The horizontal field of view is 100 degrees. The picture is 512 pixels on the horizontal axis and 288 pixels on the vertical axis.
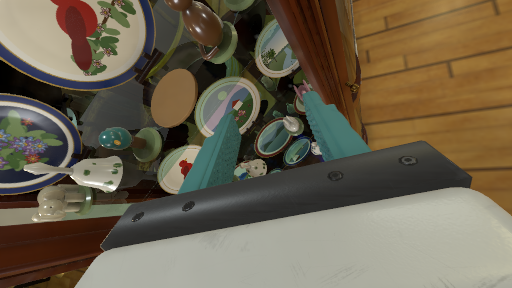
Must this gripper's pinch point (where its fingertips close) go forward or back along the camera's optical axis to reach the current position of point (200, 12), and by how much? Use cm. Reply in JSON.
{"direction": "forward", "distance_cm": 4.7}

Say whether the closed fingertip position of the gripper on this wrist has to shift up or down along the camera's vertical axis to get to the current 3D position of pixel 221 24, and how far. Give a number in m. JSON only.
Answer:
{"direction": "up", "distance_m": 0.128}

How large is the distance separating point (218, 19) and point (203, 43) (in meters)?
0.040

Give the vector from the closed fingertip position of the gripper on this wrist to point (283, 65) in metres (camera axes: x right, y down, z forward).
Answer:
(0.068, -0.205, 0.446)

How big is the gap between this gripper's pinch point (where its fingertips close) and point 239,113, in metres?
0.465

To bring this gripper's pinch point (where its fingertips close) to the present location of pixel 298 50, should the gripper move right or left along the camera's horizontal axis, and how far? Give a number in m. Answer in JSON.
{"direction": "right", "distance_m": 0.041}

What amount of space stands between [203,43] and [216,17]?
0.033m

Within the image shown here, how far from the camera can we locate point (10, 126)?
328 mm

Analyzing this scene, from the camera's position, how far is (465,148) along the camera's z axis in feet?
3.503

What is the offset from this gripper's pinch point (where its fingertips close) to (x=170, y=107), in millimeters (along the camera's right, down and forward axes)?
(-134, -29, 126)

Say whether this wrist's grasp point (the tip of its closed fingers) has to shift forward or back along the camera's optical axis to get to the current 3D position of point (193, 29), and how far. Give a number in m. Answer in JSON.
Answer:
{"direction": "forward", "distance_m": 0.053}

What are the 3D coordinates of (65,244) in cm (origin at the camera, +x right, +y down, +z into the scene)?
(-17.2, 9.1, 19.5)

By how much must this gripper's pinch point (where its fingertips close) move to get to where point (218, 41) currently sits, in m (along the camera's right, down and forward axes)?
(-0.057, -0.100, 0.077)

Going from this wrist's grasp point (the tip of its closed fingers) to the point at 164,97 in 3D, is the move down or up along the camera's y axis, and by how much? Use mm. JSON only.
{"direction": "up", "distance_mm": 46}

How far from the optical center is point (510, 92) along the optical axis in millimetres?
1034

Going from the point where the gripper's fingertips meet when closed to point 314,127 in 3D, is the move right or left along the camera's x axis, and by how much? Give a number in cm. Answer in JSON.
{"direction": "right", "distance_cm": 2.4}

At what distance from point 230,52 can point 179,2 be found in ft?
0.242

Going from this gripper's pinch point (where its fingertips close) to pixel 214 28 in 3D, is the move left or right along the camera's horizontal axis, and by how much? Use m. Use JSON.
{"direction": "left", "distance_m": 0.059}

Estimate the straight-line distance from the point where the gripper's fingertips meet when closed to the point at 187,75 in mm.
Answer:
180

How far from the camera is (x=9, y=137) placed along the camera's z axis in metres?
0.332
